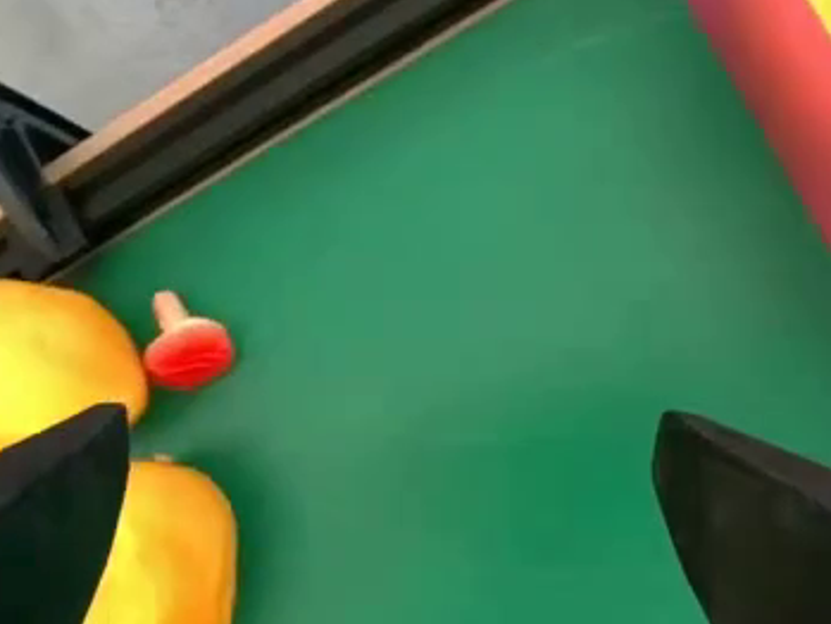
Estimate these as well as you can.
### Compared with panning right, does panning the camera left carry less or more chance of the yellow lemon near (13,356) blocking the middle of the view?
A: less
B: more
B: more

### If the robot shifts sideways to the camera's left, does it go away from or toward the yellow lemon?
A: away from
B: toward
B: toward

